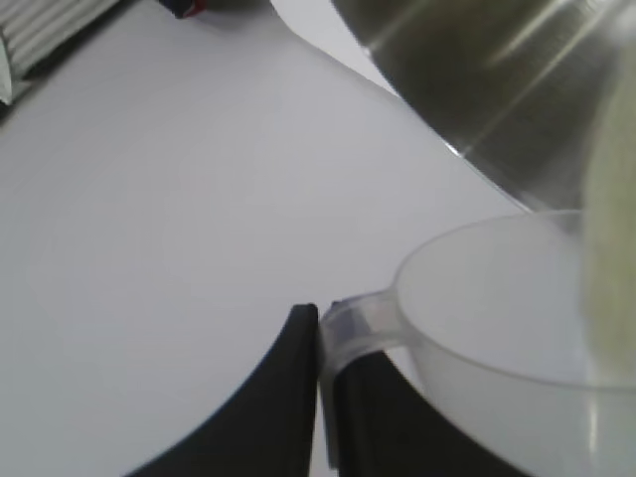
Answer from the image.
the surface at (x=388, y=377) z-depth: 9 cm
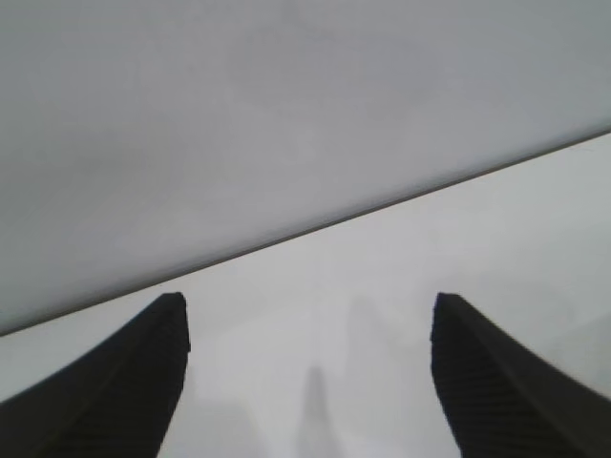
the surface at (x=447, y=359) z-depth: 11 cm
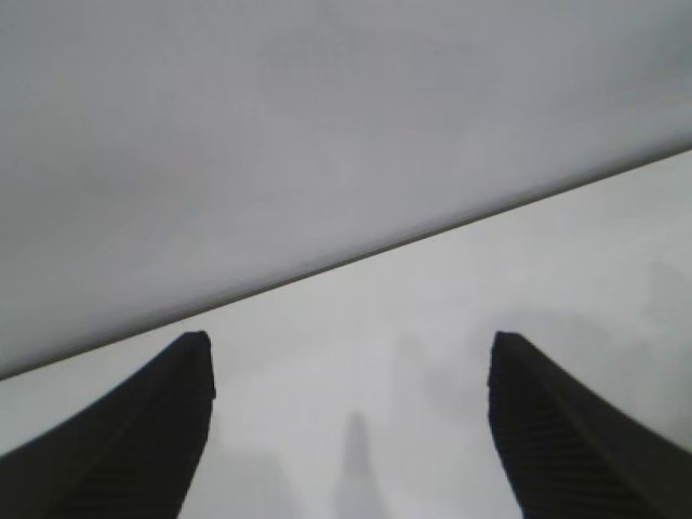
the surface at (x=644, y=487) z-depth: 7 cm
